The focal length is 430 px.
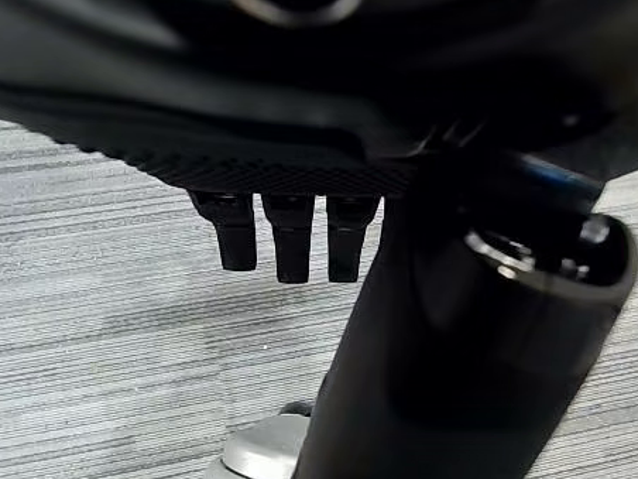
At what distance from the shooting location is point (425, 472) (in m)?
0.070

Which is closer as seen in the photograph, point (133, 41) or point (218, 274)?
point (133, 41)

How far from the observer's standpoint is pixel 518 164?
63 mm

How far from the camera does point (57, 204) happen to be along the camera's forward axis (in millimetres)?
670

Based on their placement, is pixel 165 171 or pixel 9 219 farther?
pixel 9 219

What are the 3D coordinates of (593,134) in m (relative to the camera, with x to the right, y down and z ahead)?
(0.040, -0.015, 0.062)

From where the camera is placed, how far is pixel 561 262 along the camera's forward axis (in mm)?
58

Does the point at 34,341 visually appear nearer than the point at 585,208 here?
No

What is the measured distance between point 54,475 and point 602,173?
72.3cm

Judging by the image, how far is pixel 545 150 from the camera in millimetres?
63

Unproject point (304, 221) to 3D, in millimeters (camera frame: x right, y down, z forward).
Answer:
(-5, -6, 137)

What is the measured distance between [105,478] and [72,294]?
10.20 inches

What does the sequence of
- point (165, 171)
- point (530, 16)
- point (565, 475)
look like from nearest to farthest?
point (530, 16) → point (165, 171) → point (565, 475)

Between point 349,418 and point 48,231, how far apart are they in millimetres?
708

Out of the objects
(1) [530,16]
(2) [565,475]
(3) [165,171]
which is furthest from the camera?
(2) [565,475]

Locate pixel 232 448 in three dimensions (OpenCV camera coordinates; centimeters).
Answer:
(-6.8, 16.5, 32.8)

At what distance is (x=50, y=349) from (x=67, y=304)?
0.218 ft

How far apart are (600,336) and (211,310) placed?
1.985 ft

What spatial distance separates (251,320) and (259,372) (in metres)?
0.075

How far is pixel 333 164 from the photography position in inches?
2.82

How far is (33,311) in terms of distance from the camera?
62.8 centimetres

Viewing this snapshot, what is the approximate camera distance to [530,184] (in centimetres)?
6.3

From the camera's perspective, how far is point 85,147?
2.83 inches
